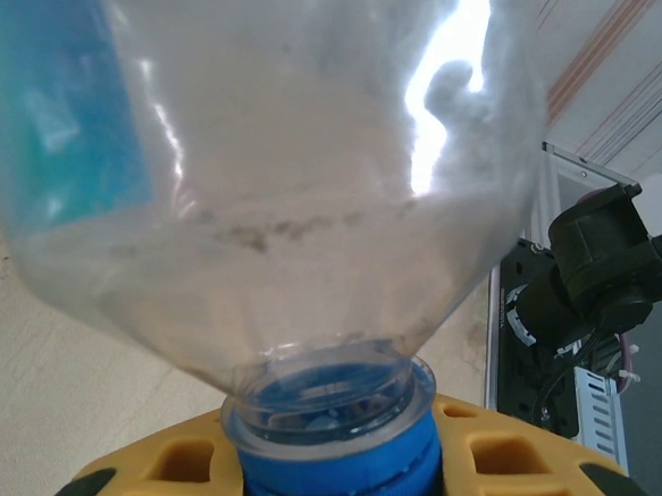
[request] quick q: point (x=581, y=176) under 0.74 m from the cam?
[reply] yes
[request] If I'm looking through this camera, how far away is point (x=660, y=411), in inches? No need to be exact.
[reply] 16 in
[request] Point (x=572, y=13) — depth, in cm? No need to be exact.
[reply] 49 cm
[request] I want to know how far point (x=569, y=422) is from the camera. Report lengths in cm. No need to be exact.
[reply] 36 cm
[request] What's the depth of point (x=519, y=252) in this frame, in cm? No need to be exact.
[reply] 46 cm
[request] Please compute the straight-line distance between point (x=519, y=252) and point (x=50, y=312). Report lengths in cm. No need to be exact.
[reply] 42 cm
